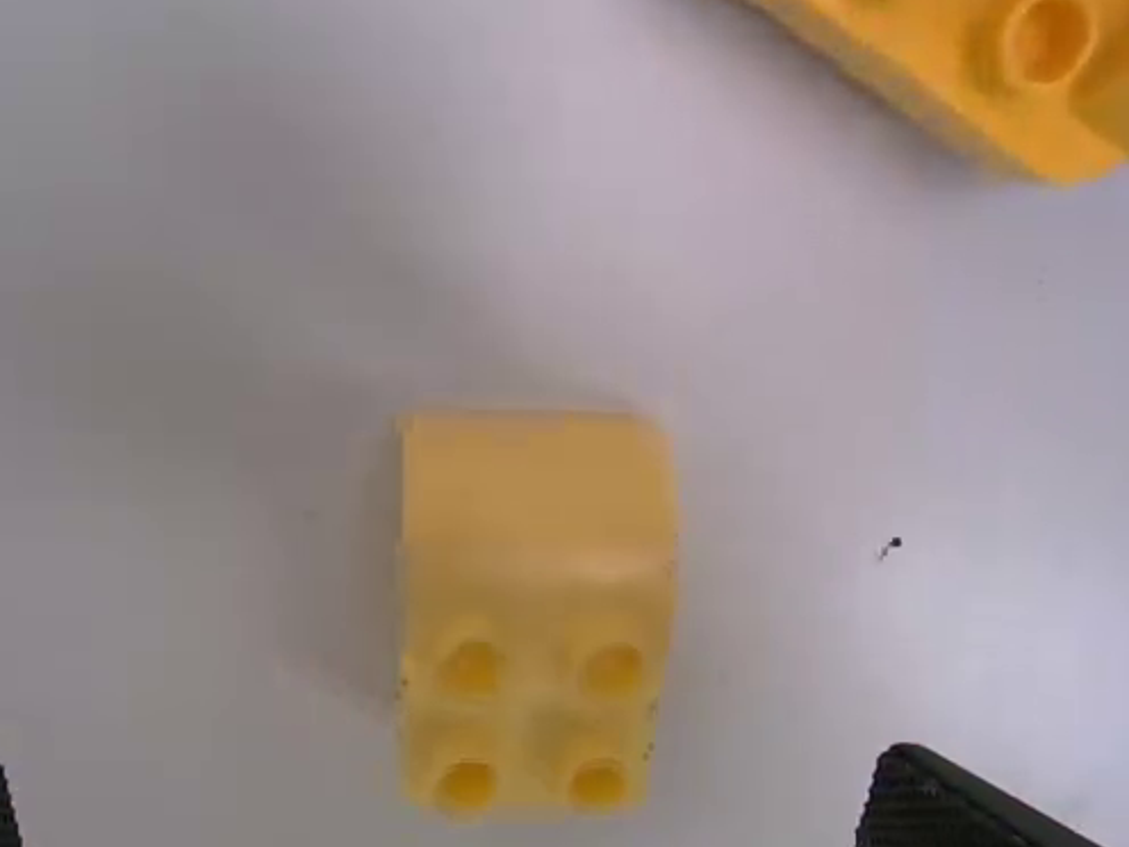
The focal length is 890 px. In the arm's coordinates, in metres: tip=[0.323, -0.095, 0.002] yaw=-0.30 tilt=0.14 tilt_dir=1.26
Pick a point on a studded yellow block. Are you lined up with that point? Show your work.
Studded yellow block: at (538, 513)
Going straight down, the gripper lands at: (442, 743)
Error right in the image ≈ 0.010 m
Error up in the image ≈ 0.028 m
Image right, in the arm's axes = (cos(yaw), sin(yaw)) = (cos(-0.30), sin(-0.30)) = (0.955, -0.296)
Image up, in the arm's axes = (-sin(yaw), cos(yaw)) = (0.296, 0.955)
Move = error right × image right + error up × image up = 0.010 × (0.955, -0.296) + 0.028 × (0.296, 0.955) = (0.018, 0.024) m
Target = tip + move = (0.323, -0.095) + (0.018, 0.024) = (0.341, -0.071) m
Distance to move = √(0.018² + 0.024²) = 0.030 m
Lined up (within 0.02 m)? 0.030 ≥ 0.02, so no
